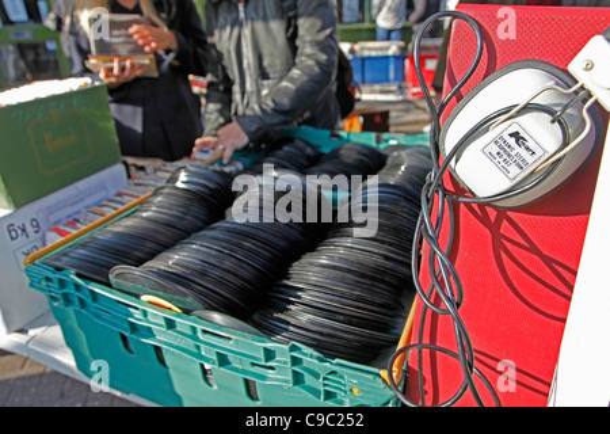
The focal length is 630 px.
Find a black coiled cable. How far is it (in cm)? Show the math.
Location: (434, 228)
Edge pixels: (439, 404), (469, 16)
Apparent size = sqrt((469 - 439)^2 + (404 - 16)^2) = 389 px
True size ≈ 37.2 cm
Depth = focal length * true size / apparent size = 630 * 37.2 / 389 = 60.2 cm
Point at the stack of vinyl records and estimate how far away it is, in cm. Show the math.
Location: (355, 274)
Edge pixels: (309, 345), (429, 155)
Apparent size = sqrt((429 - 309)^2 + (345 - 155)^2) = 225 px
True size ≈ 29.1 cm
Depth = focal length * true size / apparent size = 630 * 29.1 / 225 = 81.5 cm
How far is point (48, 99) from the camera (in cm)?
107.7
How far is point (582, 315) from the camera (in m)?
0.554
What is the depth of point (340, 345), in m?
0.772
